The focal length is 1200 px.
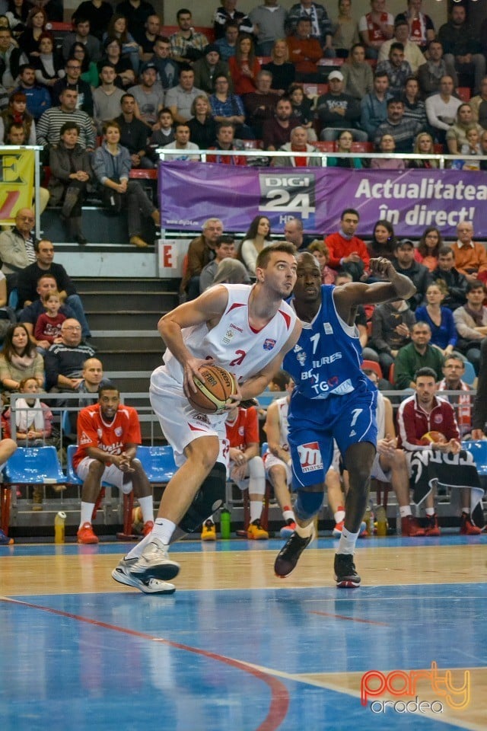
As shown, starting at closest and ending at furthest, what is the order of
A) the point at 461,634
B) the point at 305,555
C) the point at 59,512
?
the point at 461,634
the point at 305,555
the point at 59,512

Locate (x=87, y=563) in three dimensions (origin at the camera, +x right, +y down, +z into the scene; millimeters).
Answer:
(-1176, 1490, 9031)

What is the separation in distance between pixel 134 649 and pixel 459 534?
8464mm

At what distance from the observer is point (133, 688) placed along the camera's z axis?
369 cm

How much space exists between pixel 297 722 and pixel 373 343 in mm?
11975

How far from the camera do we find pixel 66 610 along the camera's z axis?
230 inches

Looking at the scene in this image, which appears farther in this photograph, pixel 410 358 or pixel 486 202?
pixel 486 202

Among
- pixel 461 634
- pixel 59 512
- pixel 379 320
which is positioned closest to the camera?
pixel 461 634

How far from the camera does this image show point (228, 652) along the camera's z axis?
14.4 ft

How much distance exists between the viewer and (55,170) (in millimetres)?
15883

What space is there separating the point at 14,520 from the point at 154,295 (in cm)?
453

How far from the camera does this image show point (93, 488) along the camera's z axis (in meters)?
12.0

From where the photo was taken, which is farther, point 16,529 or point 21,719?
point 16,529

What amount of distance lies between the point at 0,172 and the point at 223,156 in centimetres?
342

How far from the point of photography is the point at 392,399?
1380cm

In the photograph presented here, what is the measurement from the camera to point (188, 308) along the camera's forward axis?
652cm

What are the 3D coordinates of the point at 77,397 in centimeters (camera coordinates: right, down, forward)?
(-175, 34, 1270)

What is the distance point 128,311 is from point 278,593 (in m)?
9.68

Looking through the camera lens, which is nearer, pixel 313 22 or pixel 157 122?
pixel 157 122

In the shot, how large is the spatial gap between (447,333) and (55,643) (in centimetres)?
1136

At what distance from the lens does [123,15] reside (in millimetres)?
18703

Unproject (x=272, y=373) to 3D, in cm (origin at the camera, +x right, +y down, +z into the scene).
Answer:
(16, 5, 687)

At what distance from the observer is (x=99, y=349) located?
50.2ft
